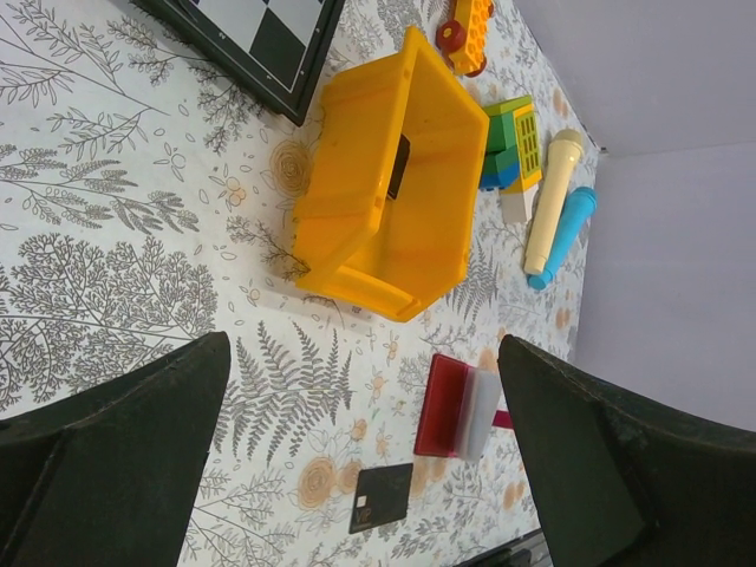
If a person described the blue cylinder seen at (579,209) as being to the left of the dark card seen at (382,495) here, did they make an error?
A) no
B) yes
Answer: B) yes
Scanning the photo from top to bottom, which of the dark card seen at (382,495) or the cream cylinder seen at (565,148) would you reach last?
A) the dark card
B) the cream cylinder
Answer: A) the dark card
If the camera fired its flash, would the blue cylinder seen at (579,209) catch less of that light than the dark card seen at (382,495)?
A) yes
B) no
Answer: A) yes
